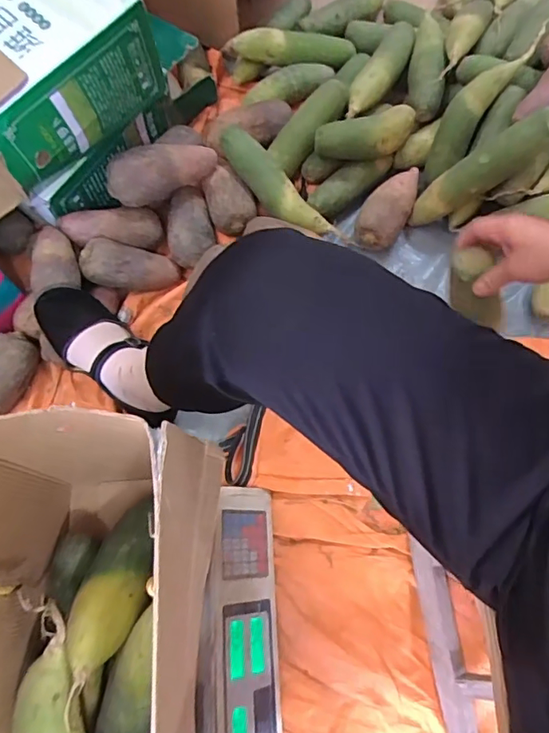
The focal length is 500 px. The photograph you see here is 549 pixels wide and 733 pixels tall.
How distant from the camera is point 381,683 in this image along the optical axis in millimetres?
586

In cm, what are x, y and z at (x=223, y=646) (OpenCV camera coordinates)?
(-5.6, 30.7, 55.3)

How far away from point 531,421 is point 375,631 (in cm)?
40.2

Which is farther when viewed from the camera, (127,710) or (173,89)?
(173,89)

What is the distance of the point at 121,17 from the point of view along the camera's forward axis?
0.598m

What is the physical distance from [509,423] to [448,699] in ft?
1.421

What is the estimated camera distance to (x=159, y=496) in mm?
329

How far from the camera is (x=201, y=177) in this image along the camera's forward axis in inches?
31.11

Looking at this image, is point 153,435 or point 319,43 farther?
point 319,43

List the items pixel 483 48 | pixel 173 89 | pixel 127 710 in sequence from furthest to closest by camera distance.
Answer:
1. pixel 173 89
2. pixel 483 48
3. pixel 127 710

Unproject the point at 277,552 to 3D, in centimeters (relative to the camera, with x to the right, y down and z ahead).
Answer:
(0.4, 24.1, 65.2)

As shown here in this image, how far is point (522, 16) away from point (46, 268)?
2.746 feet

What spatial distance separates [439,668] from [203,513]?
407 mm

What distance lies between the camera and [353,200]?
804 mm

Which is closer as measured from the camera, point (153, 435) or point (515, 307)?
point (153, 435)

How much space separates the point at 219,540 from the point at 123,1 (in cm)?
64.6

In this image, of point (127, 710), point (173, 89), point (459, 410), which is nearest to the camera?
point (459, 410)

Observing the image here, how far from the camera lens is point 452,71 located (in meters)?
0.798

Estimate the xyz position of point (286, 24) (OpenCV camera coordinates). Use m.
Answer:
(0.023, -0.639, 0.942)

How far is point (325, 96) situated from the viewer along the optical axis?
78.4cm

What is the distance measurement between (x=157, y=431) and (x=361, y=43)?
886mm

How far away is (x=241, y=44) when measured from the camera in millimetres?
862

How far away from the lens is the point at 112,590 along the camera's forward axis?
455mm
